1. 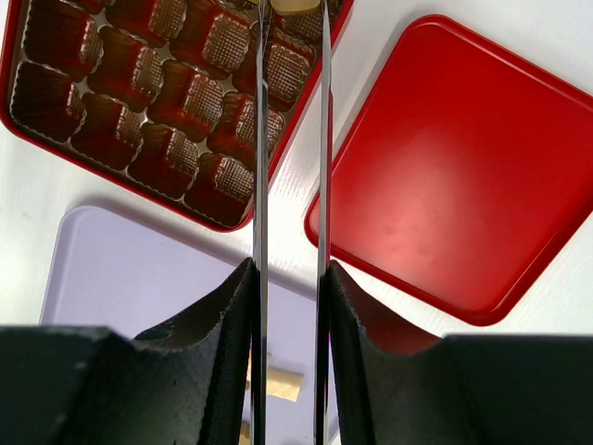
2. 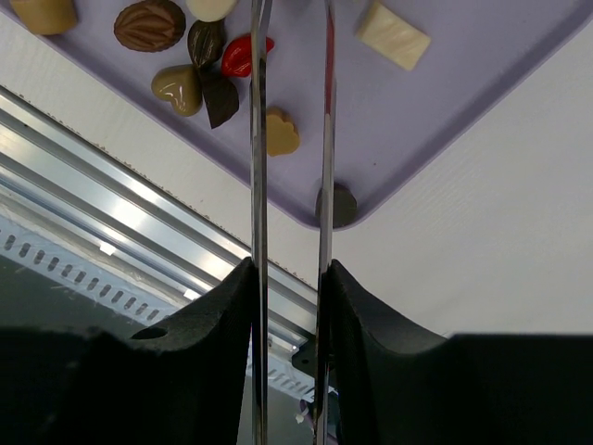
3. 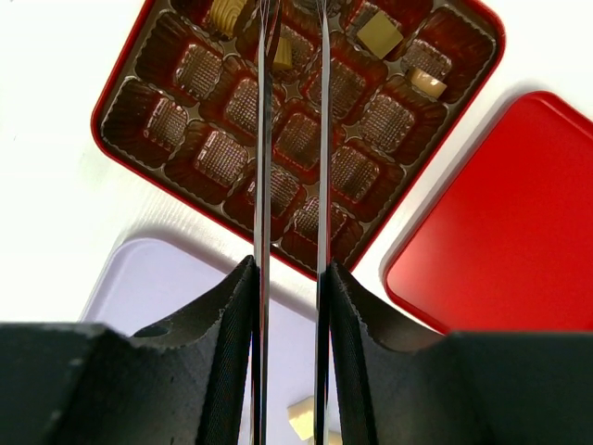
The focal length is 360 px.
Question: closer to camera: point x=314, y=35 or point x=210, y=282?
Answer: Of point x=314, y=35 and point x=210, y=282, the camera is closer to point x=314, y=35.

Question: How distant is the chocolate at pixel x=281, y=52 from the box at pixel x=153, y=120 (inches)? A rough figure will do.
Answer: The estimated distance from the chocolate at pixel x=281, y=52 to the box at pixel x=153, y=120 is 4 in.

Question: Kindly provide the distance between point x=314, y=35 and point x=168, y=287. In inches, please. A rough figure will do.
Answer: The actual distance between point x=314, y=35 and point x=168, y=287 is close to 9 in.

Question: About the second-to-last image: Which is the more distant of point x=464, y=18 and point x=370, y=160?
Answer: Of point x=464, y=18 and point x=370, y=160, the one with the larger depth is point x=370, y=160.

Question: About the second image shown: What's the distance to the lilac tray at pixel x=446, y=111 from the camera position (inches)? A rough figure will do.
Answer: The camera depth at the lilac tray at pixel x=446, y=111 is 9 in.

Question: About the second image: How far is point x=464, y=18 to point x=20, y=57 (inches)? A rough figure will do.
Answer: The actual distance between point x=464, y=18 and point x=20, y=57 is close to 10 in.

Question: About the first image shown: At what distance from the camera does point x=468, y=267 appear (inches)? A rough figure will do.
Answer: Point x=468, y=267 lies at roughly 12 in from the camera.

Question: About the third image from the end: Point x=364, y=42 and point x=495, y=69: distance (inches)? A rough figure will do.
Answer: The real-world distance between point x=364, y=42 and point x=495, y=69 is approximately 4 in.

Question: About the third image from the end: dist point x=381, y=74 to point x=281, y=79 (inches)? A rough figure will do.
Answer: distance from point x=381, y=74 to point x=281, y=79 is roughly 3 in

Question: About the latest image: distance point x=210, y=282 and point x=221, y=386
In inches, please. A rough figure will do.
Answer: From point x=210, y=282 to point x=221, y=386 it is 8 in.

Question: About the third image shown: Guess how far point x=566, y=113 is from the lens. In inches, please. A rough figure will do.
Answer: The distance from the camera to point x=566, y=113 is 10 in.

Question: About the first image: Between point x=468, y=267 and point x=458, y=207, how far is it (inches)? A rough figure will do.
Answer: The straight-line distance between point x=458, y=207 and point x=468, y=267 is 2 in.

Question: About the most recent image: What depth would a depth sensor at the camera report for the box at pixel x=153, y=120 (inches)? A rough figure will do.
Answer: From the lens, the box at pixel x=153, y=120 is about 10 in away.

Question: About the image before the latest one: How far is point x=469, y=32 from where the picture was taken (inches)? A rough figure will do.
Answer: The camera sees point x=469, y=32 at a depth of 8 in.

